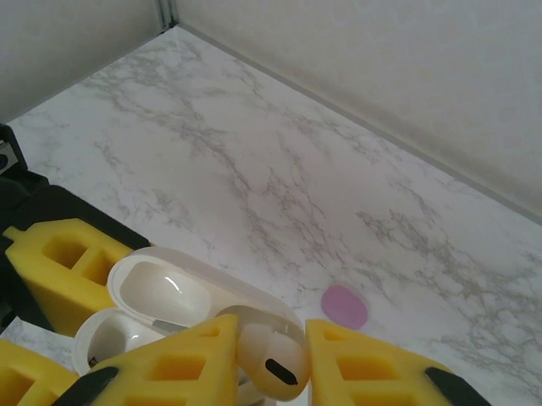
(1) How far is pixel column 109, row 156 from where the picture was taken (centimetres)?
Solution: 52.8
(2) Give me the direct distance from pixel column 378, row 70 to pixel column 197, row 165. Report lengths in centimetres.
Solution: 33.8
(3) Calculate the distance from pixel column 114, row 112 to pixel column 481, row 326. Report lengths in centimetres.
Solution: 65.8
(4) In three-dimensional space, how far apart are pixel column 199, row 357 and pixel column 37, row 366 (centimetres)?
Solution: 4.8
(5) Let me know the depth of pixel column 37, row 366. Report lengths in centimetres.
Solution: 8.4
(6) Tell me which of pixel column 114, row 112 and pixel column 199, row 357 sits nearer to the lens.
Solution: pixel column 199, row 357
(7) Depth check: is pixel column 197, row 165 in front of pixel column 481, row 326 from the camera's point of view?
Solution: no
